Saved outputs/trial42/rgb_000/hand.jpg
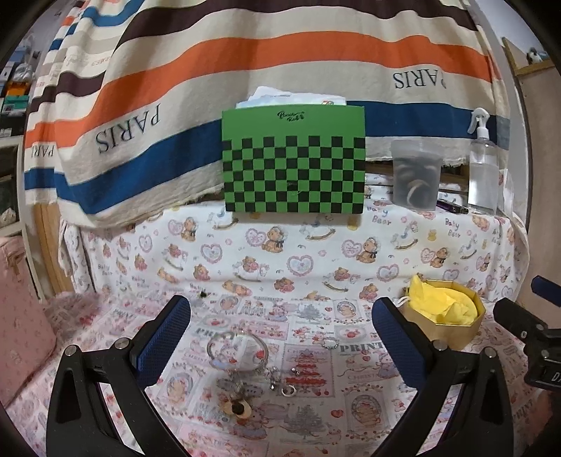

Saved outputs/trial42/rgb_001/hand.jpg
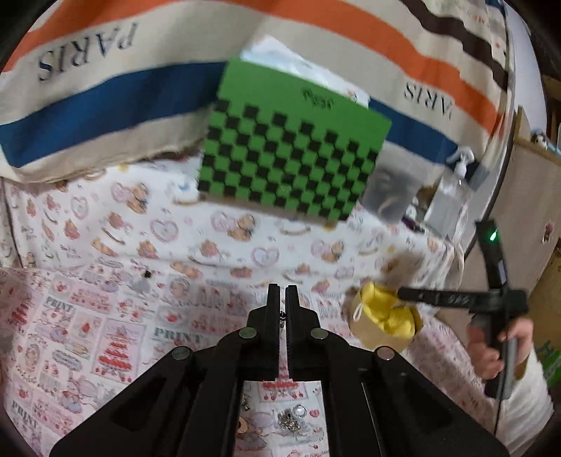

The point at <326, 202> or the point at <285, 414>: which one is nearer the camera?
The point at <285, 414>

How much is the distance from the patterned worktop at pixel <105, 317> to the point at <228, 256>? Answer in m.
Approximately 0.176 m

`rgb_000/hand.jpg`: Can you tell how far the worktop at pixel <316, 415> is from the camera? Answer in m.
Approximately 0.133 m

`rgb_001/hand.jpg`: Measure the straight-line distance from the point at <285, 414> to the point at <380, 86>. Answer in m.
Approximately 0.447 m

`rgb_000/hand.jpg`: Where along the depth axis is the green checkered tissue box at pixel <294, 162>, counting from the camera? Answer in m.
Approximately 0.237 m

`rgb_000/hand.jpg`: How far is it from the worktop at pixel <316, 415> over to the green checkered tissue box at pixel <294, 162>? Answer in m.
Approximately 0.258 m

